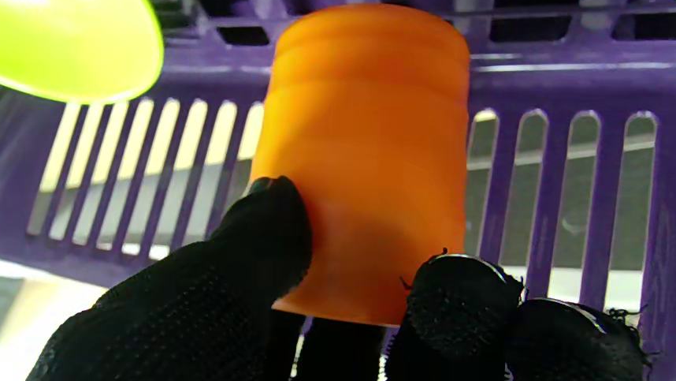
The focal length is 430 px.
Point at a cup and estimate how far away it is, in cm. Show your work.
Location: (369, 156)
Edges: (353, 321), (365, 4)
Size in pixels = √((365 - 353)² + (321 - 4)²) = 317 px
Actual size ≈ 9.2 cm
Depth = focal length × actual size / size in pixels = 430 × 9.2 / 317 = 12.5 cm
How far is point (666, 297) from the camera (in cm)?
16.5
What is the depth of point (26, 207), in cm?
28.8
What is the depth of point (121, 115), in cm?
28.0
